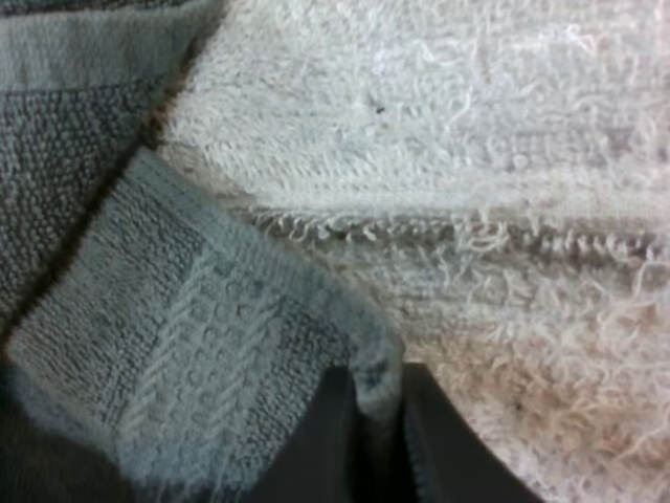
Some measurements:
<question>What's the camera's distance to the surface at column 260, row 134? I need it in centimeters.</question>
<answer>Around 13.6 centimeters.</answer>
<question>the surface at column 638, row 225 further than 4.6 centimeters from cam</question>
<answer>yep</answer>
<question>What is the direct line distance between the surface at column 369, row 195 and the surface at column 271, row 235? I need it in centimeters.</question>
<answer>They're about 2.5 centimeters apart.</answer>
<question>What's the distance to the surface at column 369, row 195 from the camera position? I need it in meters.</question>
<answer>Around 0.127 meters.</answer>
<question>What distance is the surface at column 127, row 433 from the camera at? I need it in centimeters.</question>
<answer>Somewhere near 14.6 centimeters.</answer>
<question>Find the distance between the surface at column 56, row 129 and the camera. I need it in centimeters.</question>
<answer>Approximately 14.1 centimeters.</answer>
